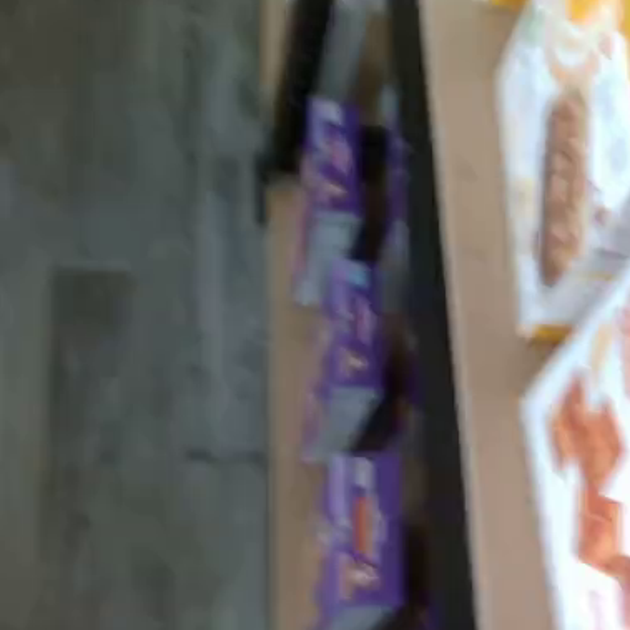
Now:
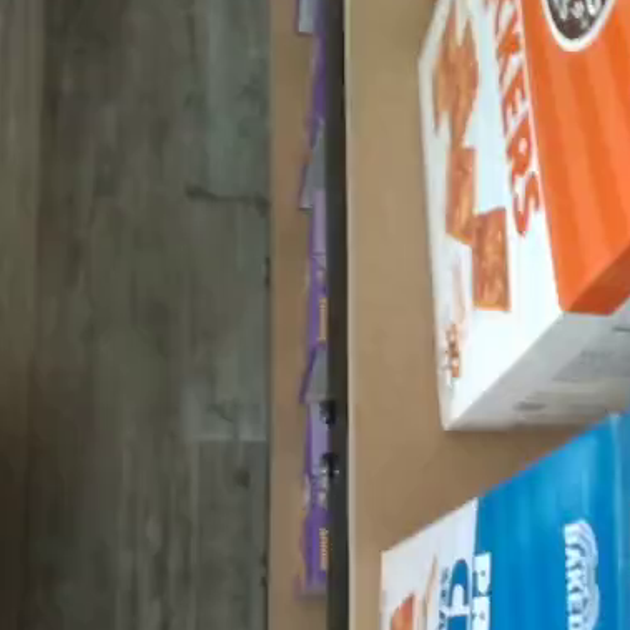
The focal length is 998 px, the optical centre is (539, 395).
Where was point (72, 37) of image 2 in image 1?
[77, 316]
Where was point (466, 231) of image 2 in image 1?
[609, 566]
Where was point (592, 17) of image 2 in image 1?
out of view
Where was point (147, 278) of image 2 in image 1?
[148, 542]
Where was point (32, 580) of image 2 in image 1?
out of view
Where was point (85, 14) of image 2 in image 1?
[89, 294]
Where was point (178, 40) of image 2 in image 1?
[178, 315]
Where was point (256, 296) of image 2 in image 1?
[255, 552]
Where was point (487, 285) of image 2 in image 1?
out of view
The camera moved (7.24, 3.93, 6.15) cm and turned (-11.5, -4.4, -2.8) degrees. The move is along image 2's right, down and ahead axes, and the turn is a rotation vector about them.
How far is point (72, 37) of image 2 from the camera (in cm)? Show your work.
Same point in image 1: (77, 316)
Lens distortion: small
Without the rotation = (77, 316) rotated by (11.5, 4.4, 2.8) degrees = (161, 93)
Disparity in x = 161 - 72 = 89 px
Pixels from centre = 161 - 539 = -378 px
Depth = (focal length · move right - pixels from centre · move ahead) / disparity = (998 · 7.24 - (-378) · 6.15) / 89 = (7225.52 - (-2324.7)) / 89 = 9550.22 / 89 = 107.3 cm
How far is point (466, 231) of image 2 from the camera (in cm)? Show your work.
Same point in image 1: (609, 566)
Lens distortion: small
Without the rotation = (609, 566) rotated by (11.5, 4.4, 2.8) degrees = (682, 370)
Disparity in x = 682 - 466 = 216 px
Pixels from centre = 682 - 539 = 143 px
Depth = (focal length · move right - pixels from centre · move ahead) / disparity = (998 · 7.24 - 143 · 6.15) / 216 = (7225.52 - 879.45) / 216 = 6346.07 / 216 = 29.4 cm
